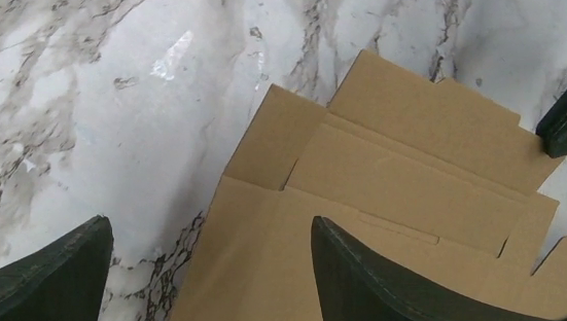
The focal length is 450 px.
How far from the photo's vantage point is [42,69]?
8.01 inches

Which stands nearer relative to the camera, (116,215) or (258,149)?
(258,149)

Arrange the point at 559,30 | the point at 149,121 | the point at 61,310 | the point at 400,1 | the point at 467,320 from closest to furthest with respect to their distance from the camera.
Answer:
the point at 467,320
the point at 61,310
the point at 149,121
the point at 400,1
the point at 559,30

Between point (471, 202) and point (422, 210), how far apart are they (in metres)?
0.026

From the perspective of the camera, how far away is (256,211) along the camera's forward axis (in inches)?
7.25

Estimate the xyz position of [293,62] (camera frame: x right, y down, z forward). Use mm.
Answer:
(5, -57, 263)

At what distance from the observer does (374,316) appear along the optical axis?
89 millimetres

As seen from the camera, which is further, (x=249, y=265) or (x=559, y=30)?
(x=559, y=30)

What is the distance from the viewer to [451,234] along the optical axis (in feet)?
0.742

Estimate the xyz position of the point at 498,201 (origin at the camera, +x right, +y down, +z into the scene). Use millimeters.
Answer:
(103, 20, 228)

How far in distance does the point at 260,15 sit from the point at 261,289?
6.00 inches

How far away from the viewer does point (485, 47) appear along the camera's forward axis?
33.0 cm

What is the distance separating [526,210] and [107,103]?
8.59 inches

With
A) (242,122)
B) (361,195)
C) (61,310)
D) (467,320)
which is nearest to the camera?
(467,320)

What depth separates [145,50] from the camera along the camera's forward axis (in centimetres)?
22.6

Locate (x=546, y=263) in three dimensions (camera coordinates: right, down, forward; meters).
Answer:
(0.145, 0.058, 0.262)

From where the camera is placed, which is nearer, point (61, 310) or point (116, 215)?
point (61, 310)

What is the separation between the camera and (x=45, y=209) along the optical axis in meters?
0.199

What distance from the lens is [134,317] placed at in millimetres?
213

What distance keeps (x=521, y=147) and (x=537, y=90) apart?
160 millimetres

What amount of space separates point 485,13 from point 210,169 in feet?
0.757

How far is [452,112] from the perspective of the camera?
19.9 cm

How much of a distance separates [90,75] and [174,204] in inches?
3.04
